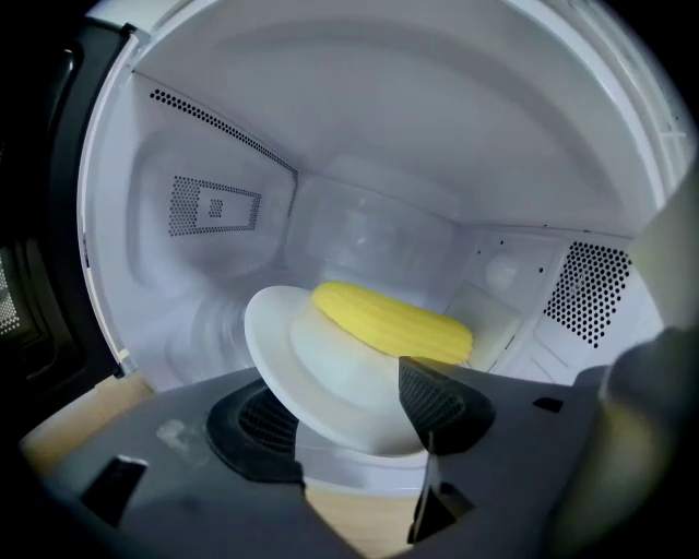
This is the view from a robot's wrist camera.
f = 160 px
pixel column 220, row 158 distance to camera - 4.5 inches
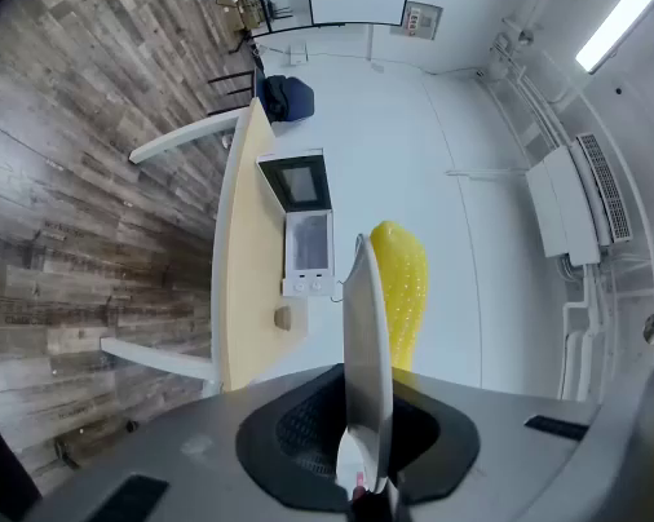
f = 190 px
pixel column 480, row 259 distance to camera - 50.8 inches
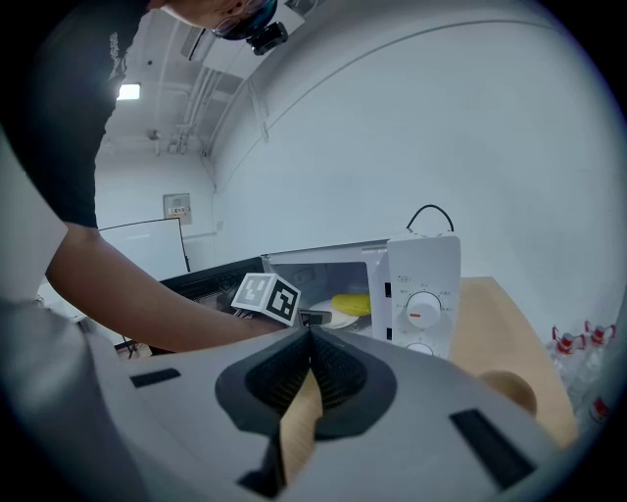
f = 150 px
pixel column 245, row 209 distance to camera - 58.7 inches
